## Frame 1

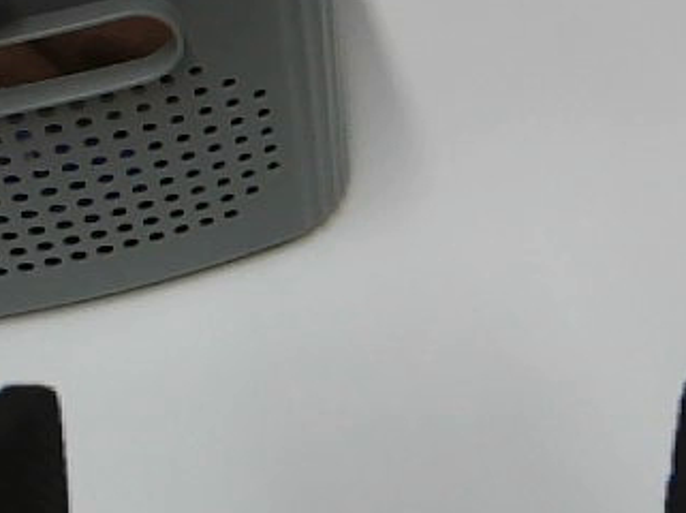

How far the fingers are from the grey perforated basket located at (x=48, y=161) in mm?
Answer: ~273 mm.
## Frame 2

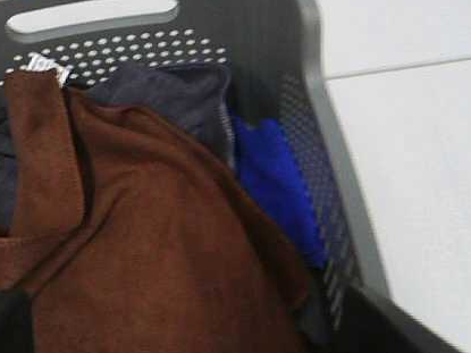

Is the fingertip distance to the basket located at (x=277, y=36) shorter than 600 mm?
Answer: Yes.
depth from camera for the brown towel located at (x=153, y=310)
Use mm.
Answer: ~328 mm.
